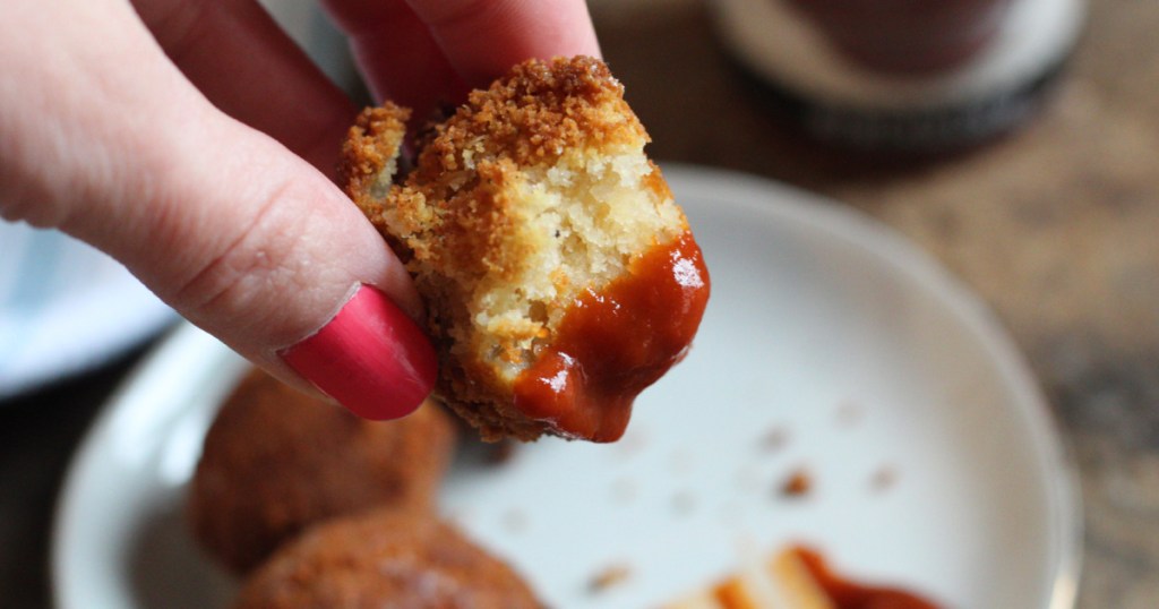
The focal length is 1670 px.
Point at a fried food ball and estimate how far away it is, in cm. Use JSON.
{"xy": [539, 248], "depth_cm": 16.0}
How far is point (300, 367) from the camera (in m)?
0.162
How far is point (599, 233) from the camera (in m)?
0.163
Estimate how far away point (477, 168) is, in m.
0.165
